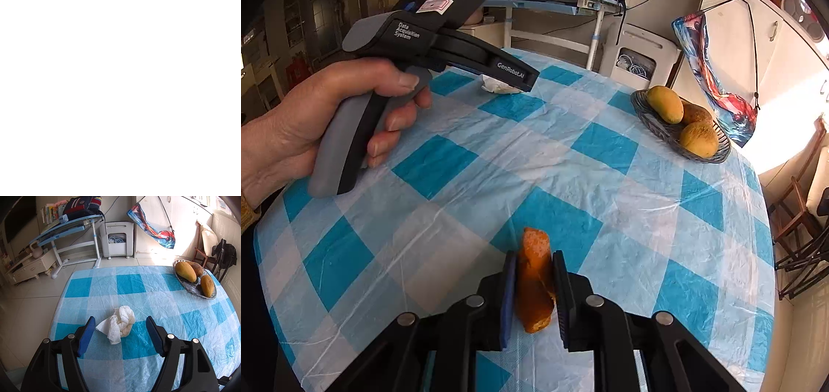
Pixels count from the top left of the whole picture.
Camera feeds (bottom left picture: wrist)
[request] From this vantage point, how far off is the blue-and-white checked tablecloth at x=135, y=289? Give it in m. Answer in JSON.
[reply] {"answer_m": 0.179}
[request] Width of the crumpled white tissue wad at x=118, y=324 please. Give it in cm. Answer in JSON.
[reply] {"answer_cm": 3.6}
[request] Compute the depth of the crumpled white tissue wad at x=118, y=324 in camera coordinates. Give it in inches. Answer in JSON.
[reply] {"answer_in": 4.8}
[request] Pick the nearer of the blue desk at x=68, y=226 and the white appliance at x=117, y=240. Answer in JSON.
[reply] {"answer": "blue desk"}
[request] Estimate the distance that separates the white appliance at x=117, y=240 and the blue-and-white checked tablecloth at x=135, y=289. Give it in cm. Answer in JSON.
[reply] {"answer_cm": 94.1}
